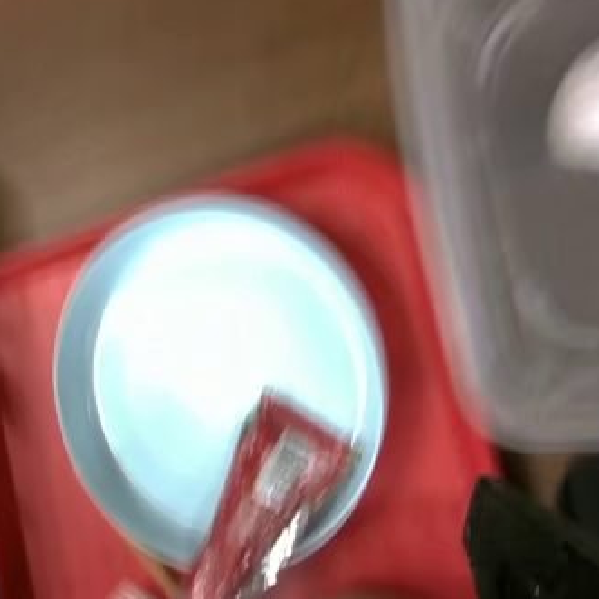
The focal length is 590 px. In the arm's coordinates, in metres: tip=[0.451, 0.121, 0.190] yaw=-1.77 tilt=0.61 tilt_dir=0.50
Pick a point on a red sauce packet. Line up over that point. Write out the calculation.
Red sauce packet: pixel (290, 458)
Going straight down, the gripper lands at: (382, 376)
Offset right in the image: about -0.044 m
Offset up in the image: about -0.043 m
Image right, in the arm's axes = (cos(yaw), sin(yaw)) = (cos(-1.77), sin(-1.77)) = (-0.198, -0.980)
Image up, in the arm's axes = (-sin(yaw), cos(yaw)) = (0.980, -0.198)
Move = offset right * image right + offset up * image up = -0.044 * (-0.198, -0.980) + (-0.043) * (0.980, -0.198) = (-0.033, 0.052) m
Goal = tip + move = (0.451, 0.121) + (-0.033, 0.052) = (0.418, 0.173) m
Distance to move = sqrt((-0.033)^2 + 0.052^2) = 0.062 m
Already lined up (within 0.02 m)? 0.062 >= 0.02, so no
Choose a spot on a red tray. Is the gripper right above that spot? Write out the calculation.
Red tray: pixel (62, 556)
Going straight down, the gripper lands at: (382, 376)
Offset right in the image: about -0.196 m
Offset up in the image: about -0.126 m
Image right, in the arm's axes = (cos(yaw), sin(yaw)) = (cos(-1.77), sin(-1.77)) = (-0.198, -0.980)
Image up, in the arm's axes = (-sin(yaw), cos(yaw)) = (0.980, -0.198)
Move = offset right * image right + offset up * image up = -0.196 * (-0.198, -0.980) + (-0.126) * (0.980, -0.198) = (-0.085, 0.217) m
Goal = tip + move = (0.451, 0.121) + (-0.085, 0.217) = (0.366, 0.338) m
Distance to move = sqrt((-0.085)^2 + 0.217^2) = 0.233 m
Lined up (within 0.02 m)? 0.233 >= 0.02, so no
